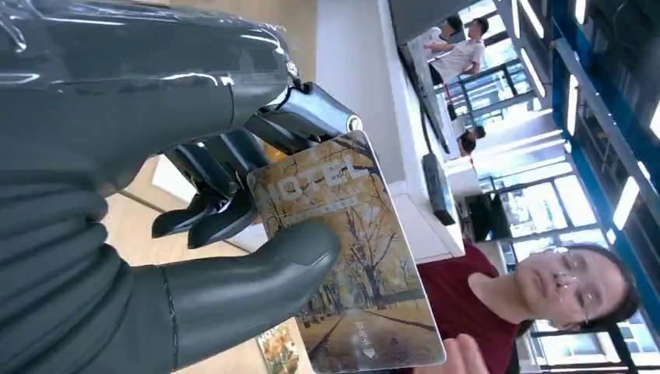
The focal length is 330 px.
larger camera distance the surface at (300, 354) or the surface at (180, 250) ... The surface at (300, 354).
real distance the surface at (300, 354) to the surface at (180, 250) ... 22.5 centimeters.
